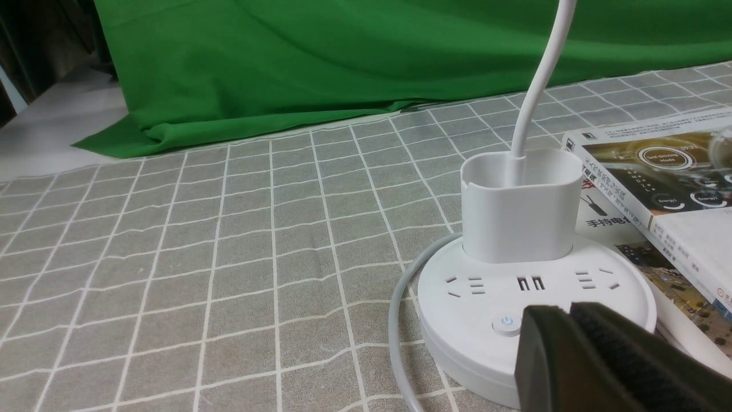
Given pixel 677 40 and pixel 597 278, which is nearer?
pixel 597 278

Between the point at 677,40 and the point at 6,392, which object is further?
the point at 677,40

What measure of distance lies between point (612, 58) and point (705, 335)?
436 millimetres

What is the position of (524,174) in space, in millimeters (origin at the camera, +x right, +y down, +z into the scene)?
(97, -24, 320)

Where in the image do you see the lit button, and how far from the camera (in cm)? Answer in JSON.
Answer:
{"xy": [506, 324], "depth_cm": 27.8}

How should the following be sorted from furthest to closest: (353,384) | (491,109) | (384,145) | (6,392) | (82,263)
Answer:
(491,109) > (384,145) > (82,263) > (6,392) > (353,384)

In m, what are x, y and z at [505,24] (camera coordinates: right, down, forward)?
(0.163, -0.223, 0.614)

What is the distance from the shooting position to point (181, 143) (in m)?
0.605

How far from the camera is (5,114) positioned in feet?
2.989

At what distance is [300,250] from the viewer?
41.1cm

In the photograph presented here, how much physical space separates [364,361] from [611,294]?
14.7 cm

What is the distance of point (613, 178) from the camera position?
0.377 meters

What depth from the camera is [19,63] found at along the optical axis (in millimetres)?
1038

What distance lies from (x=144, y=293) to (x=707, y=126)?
18.44 inches

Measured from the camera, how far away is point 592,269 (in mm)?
312

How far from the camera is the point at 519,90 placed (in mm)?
634

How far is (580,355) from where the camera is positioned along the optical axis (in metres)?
0.095

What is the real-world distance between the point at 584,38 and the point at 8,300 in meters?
0.646
